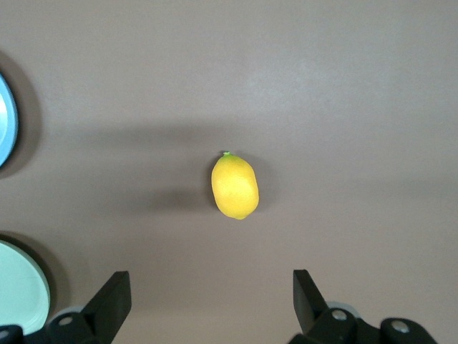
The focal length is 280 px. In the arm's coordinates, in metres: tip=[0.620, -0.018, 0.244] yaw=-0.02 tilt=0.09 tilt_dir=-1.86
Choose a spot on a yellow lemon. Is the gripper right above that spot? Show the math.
Yellow lemon: at (234, 187)
Spot straight below the gripper: (224, 190)
Offset right in the image ≈ 0.013 m
Offset up in the image ≈ 0.004 m
Image right, in the arm's axes = (cos(yaw), sin(yaw)) = (cos(-0.02), sin(-0.02)) = (1.000, -0.020)
Image up, in the arm's axes = (-sin(yaw), cos(yaw)) = (0.020, 1.000)
Move = offset right · image right + offset up · image up = 0.013 · (1.000, -0.020) + 0.004 · (0.020, 1.000) = (0.013, 0.004) m
Goal = tip + move = (0.620, -0.018) + (0.013, 0.004) = (0.633, -0.014) m
Distance to move = √(0.013² + 0.004²) = 0.014 m
Lined up (within 0.02 m)? 0.014 < 0.02, so yes
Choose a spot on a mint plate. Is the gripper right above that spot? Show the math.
Mint plate: at (21, 294)
Spot straight below the gripper: (224, 190)
Offset right in the image ≈ -0.328 m
Offset up in the image ≈ -0.185 m
Image right, in the arm's axes = (cos(yaw), sin(yaw)) = (cos(-0.02), sin(-0.02)) = (1.000, -0.020)
Image up, in the arm's axes = (-sin(yaw), cos(yaw)) = (0.020, 1.000)
Move = offset right · image right + offset up · image up = -0.328 · (1.000, -0.020) + (-0.185) · (0.020, 1.000) = (-0.332, -0.178) m
Goal = tip + move = (0.620, -0.018) + (-0.332, -0.178) = (0.288, -0.196) m
Distance to move = √((-0.332)² + (-0.178)²) = 0.377 m
Lined up (within 0.02 m)? 0.377 ≥ 0.02, so no
